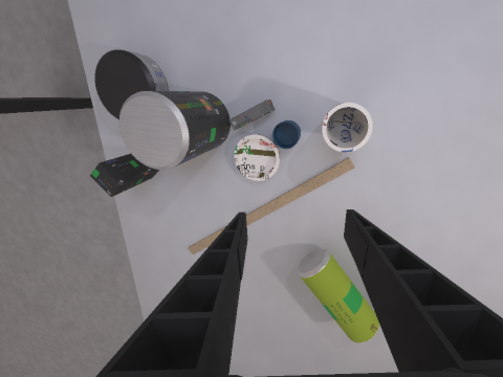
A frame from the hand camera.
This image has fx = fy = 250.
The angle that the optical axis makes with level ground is 62 deg.
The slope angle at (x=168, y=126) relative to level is 0 deg.
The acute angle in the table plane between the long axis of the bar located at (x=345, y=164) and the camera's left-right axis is 37 deg.
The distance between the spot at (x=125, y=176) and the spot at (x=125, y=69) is 12.8 centimeters.
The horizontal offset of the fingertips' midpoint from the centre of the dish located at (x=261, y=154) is 8.3 centimeters.
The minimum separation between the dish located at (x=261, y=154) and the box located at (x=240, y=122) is 1.3 centimeters.
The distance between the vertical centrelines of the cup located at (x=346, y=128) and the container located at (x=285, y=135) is 6.9 centimeters.
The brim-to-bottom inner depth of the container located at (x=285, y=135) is 1.6 centimeters.
